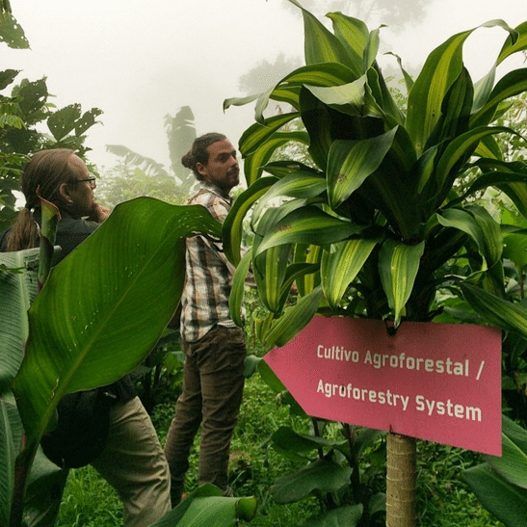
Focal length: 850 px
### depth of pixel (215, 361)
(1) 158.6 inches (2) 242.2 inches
(1)

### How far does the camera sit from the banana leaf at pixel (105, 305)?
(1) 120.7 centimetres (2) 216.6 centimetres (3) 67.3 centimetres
(2)

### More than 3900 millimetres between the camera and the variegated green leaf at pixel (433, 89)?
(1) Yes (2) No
(2)

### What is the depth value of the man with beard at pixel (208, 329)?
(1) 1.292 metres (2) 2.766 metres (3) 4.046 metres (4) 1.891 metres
(3)

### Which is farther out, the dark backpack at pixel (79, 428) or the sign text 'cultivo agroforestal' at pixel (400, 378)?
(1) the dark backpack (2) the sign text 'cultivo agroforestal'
(1)

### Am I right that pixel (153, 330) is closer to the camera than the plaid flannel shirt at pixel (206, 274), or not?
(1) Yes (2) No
(1)

